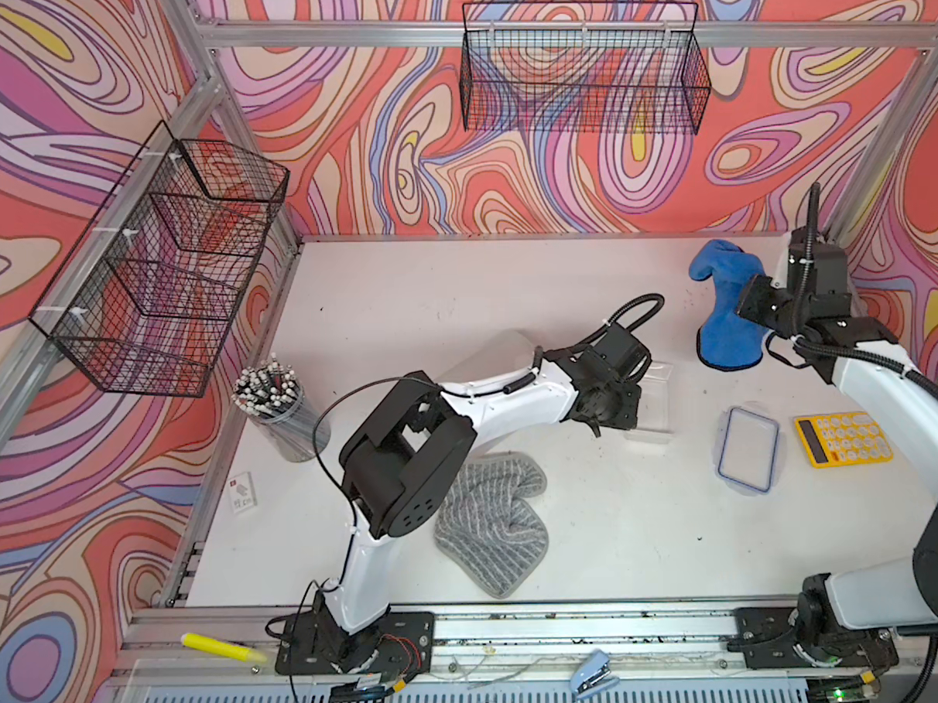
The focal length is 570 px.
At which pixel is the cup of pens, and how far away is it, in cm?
(278, 394), 78.5 cm
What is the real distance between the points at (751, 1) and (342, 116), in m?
0.725
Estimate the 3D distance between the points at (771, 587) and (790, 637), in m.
0.091
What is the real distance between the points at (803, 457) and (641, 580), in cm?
33.0
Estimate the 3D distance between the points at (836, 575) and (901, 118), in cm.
79.3
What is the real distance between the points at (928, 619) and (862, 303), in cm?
78.4
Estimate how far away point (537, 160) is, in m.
1.124
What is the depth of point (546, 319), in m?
1.051
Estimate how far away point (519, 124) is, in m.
1.069
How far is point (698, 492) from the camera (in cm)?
88.0
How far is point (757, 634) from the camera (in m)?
0.748
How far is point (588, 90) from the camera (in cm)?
101.7
